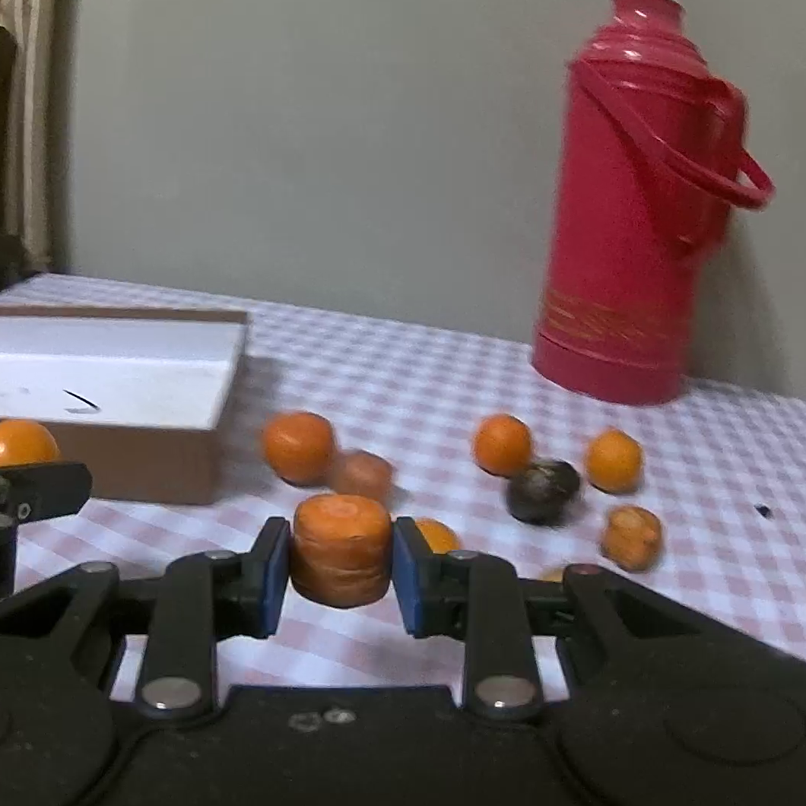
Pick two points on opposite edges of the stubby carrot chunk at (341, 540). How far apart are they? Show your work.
True size ≈ 2.8 cm
Edges: (340, 608), (343, 494)
Size in the image = √((343 − 340)² + (608 − 494)²) = 114 px
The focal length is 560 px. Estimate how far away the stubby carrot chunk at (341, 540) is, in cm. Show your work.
Distance from the camera = focal length × true size ÷ size in the image = 560 × 2.8 ÷ 114 = 13.8 cm
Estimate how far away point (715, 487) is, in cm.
31.6
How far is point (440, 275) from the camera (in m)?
0.61
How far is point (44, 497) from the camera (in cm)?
15.5
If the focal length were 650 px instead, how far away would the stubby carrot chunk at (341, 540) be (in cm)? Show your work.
Distance from the camera = focal length × true size ÷ size in the image = 650 × 2.8 ÷ 114 = 16.0 cm
